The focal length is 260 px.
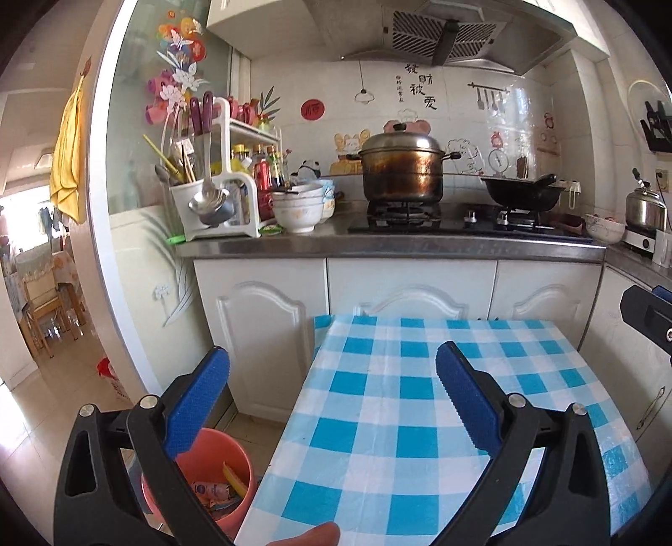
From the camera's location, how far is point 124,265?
51.2 centimetres

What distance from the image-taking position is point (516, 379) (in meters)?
0.350

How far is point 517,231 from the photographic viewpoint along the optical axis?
51.3cm

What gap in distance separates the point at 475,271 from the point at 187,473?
786mm

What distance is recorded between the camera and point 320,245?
567 millimetres

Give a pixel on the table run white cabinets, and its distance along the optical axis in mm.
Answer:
(403, 290), 587 mm

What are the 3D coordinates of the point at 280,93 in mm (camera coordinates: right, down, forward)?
(-233, -818, 940)

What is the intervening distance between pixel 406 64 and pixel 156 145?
1.014 meters

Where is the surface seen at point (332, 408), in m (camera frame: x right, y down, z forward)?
(0.000, 0.202, 0.350)

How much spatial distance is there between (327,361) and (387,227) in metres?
0.321

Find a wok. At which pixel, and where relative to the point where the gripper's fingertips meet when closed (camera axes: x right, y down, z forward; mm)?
(521, 193), offset (568, -276, 462)

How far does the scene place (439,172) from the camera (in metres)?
0.664

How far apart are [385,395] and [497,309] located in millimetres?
393

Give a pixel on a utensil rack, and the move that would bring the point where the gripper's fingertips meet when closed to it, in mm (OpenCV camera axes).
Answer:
(183, 203), offset (-365, -209, 411)

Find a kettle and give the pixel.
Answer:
(645, 206)

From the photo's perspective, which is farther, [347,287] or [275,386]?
[275,386]

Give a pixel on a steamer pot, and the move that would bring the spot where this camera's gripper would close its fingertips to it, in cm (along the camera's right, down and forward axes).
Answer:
(401, 168), offset (18.8, -32.0, 50.8)

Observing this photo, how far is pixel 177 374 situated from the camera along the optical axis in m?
0.689

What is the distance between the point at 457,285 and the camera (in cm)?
55.6

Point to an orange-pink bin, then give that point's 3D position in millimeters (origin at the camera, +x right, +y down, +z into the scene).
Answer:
(242, 466), at (-179, 382, 381)

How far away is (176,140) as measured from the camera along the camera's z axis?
0.464m

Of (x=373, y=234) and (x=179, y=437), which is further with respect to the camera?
(x=373, y=234)
